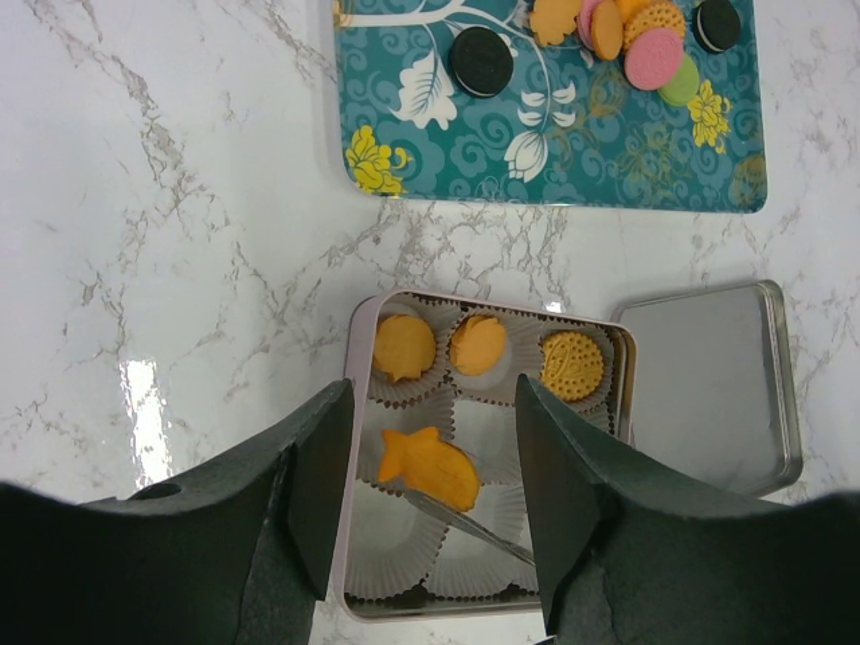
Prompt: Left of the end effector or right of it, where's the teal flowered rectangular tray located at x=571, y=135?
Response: right

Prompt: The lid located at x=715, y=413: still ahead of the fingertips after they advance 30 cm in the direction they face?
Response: no

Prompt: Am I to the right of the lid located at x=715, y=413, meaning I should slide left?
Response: no

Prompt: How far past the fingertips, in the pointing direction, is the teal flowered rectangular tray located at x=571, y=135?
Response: ~28.5 cm

